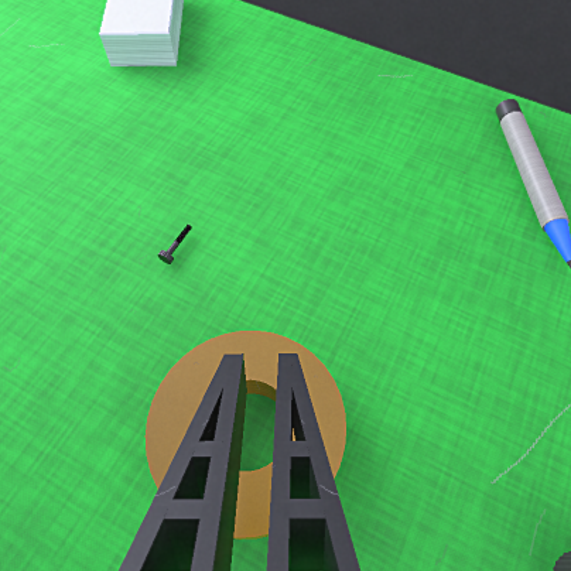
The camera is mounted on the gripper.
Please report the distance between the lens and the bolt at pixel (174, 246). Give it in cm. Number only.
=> 23.6
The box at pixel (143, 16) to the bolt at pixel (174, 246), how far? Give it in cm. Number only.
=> 15.0
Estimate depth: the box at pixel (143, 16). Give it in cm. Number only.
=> 28.7
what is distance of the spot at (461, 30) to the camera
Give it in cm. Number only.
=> 54.7
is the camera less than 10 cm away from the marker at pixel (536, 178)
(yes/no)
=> No
